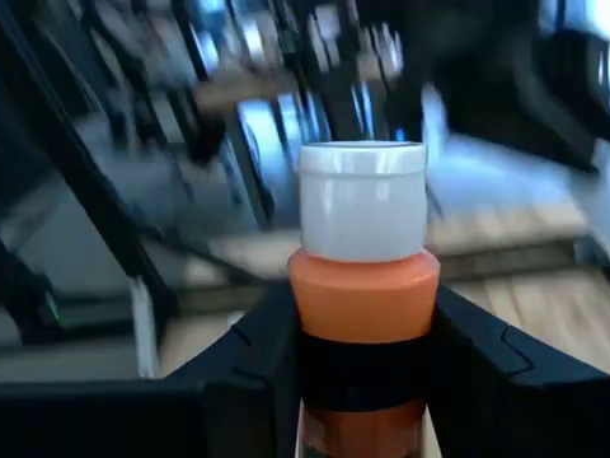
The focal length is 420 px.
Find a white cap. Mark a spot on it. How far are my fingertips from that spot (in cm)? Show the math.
Where the fingertips would meet: pixel (367, 295), depth ≈ 10.9 cm
White cap: pixel (362, 197), depth ≈ 7.7 cm
Ahead = object depth − fingertip depth = 7.7 − 10.9 = -3.2 cm
Right of the fingertips ≈ -0.4 cm
Down from the fingertips ≈ -2.3 cm
Total distance = √(ahead² + right² + down²) = √((-3.2)² + (-0.4)² + (-2.3)²) = 4.0 cm
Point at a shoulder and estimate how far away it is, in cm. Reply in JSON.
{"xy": [364, 299], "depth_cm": 7.6}
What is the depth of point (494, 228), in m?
0.760
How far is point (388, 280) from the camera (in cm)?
7.8
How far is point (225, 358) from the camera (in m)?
0.065
